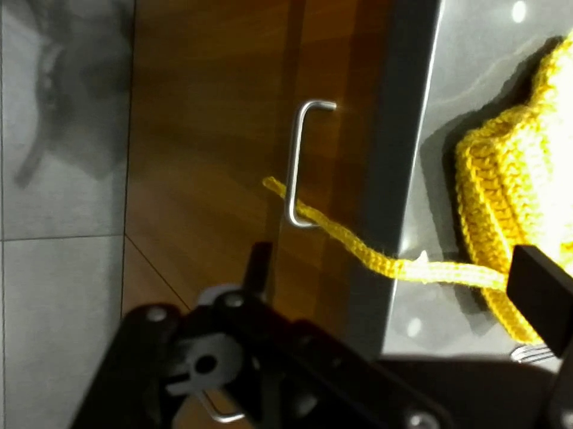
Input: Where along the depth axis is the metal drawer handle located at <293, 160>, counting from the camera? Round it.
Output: approximately 35cm
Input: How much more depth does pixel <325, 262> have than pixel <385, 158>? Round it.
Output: approximately 6cm
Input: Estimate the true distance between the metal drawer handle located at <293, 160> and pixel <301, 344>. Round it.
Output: approximately 27cm
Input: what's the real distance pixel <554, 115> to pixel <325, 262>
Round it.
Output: approximately 19cm
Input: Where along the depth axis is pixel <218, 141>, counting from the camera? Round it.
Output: approximately 57cm
